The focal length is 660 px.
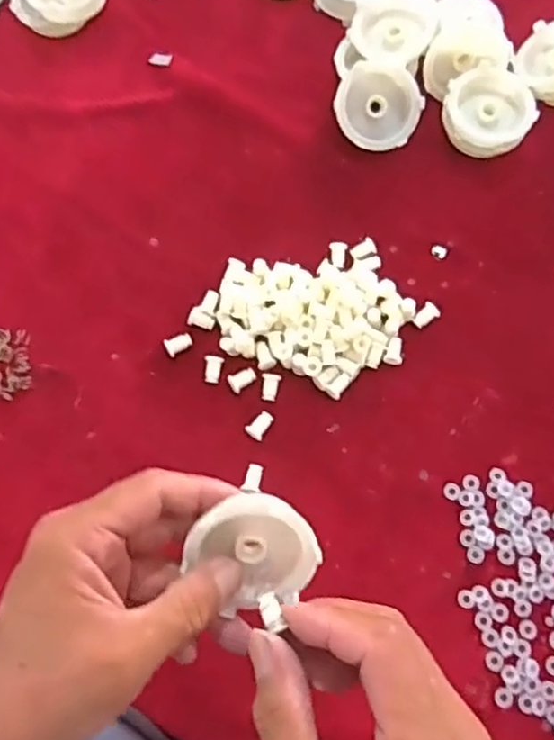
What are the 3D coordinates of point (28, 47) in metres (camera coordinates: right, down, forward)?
(-0.187, -0.243, 0.496)

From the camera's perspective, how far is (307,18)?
0.50 metres

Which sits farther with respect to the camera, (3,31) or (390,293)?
(3,31)

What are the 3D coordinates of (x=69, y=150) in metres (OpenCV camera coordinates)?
(-0.147, -0.155, 0.468)

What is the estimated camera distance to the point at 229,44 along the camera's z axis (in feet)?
1.63

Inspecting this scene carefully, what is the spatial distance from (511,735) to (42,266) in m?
0.40

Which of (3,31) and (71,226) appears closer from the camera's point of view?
(71,226)

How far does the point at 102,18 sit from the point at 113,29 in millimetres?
13

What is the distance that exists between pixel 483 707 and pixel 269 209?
1.073 ft

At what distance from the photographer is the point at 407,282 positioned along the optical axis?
430 millimetres

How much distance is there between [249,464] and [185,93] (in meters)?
0.28

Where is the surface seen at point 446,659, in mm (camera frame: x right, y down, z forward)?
(93, 159, 366)

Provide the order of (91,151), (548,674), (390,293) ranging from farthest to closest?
(91,151) → (390,293) → (548,674)

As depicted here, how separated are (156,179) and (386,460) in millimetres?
249

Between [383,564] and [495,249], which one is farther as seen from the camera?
[495,249]

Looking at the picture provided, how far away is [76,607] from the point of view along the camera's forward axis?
10.27 inches

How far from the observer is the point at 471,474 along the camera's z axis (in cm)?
39.3

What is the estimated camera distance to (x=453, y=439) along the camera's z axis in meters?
0.40

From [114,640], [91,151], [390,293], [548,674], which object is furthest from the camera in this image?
[91,151]

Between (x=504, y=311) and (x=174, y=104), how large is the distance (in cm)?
27.8

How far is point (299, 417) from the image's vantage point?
0.41 metres

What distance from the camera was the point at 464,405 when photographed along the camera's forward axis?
40.6 centimetres

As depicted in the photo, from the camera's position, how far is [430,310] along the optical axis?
42.0 centimetres
